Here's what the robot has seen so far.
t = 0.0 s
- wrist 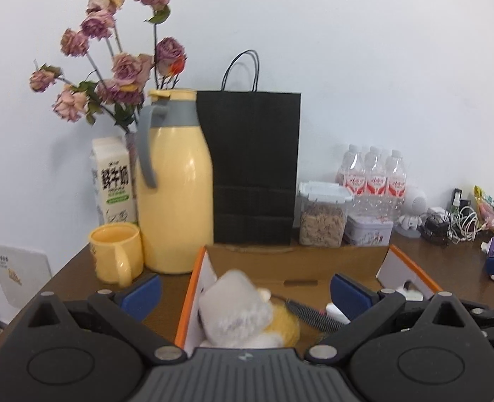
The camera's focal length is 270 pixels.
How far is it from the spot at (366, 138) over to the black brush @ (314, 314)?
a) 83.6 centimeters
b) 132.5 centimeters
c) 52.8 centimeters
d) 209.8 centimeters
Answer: c)
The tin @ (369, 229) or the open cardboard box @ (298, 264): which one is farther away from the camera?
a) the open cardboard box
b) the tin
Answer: b)
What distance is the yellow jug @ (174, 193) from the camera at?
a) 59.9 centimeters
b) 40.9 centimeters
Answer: b)
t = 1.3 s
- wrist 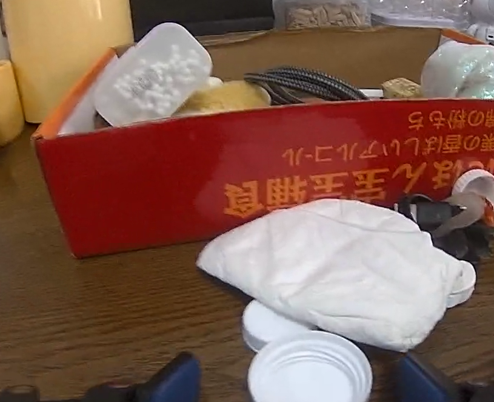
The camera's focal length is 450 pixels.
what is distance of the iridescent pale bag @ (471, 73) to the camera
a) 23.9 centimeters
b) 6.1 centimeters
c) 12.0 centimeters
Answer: a)
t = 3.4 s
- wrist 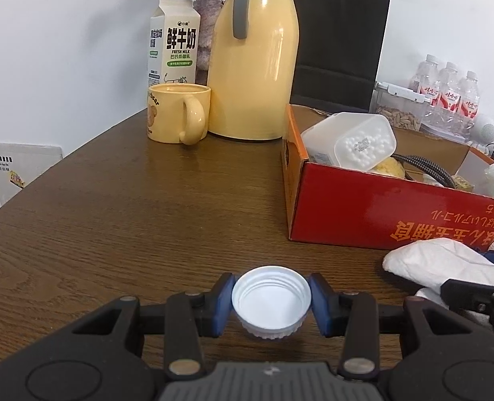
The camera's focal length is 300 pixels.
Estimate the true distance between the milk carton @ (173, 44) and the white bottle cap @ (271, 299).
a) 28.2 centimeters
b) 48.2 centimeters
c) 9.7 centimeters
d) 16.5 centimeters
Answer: b)
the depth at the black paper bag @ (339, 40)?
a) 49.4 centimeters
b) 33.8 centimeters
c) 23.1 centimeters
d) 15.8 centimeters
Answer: a)
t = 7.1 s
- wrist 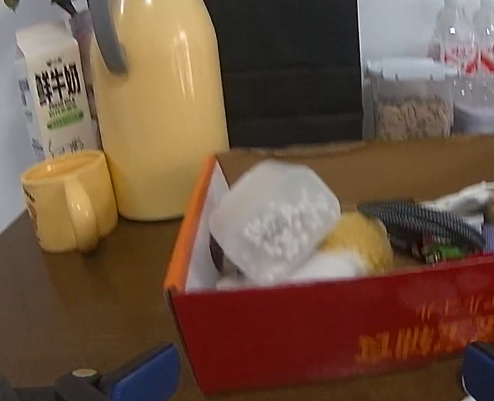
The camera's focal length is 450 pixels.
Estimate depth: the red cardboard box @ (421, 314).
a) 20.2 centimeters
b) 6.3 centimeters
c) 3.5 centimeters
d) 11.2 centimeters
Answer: a)
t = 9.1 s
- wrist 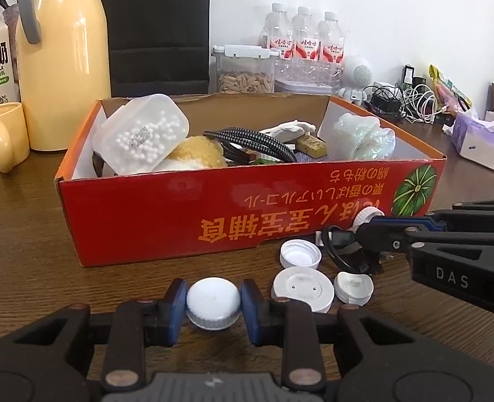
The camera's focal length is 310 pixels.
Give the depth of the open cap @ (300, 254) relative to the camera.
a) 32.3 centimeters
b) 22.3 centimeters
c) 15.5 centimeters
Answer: b)
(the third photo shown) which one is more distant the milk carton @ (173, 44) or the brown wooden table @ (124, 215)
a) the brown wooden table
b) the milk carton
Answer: b)
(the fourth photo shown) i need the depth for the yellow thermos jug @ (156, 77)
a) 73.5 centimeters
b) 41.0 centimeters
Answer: b)
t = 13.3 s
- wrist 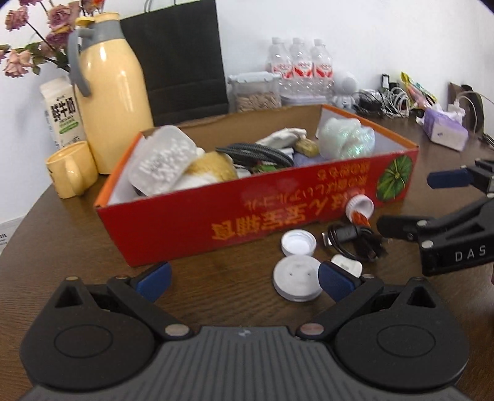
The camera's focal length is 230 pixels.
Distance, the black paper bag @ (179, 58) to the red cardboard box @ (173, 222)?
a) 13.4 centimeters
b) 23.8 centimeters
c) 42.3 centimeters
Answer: c)
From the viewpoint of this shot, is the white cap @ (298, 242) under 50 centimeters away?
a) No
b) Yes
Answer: b)
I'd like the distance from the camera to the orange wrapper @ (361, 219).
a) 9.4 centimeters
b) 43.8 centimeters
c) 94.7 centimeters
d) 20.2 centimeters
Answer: d)
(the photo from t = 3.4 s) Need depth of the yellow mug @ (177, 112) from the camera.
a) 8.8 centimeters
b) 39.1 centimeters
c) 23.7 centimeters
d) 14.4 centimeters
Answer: b)
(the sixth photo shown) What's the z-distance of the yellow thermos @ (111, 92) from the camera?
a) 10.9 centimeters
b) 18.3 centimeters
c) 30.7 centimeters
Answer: c)
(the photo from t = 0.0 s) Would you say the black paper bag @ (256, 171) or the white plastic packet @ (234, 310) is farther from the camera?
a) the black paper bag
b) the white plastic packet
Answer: a)
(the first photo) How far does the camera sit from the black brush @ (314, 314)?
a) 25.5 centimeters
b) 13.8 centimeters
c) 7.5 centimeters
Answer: a)
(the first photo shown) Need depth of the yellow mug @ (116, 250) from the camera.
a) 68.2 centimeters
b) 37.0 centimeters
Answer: b)
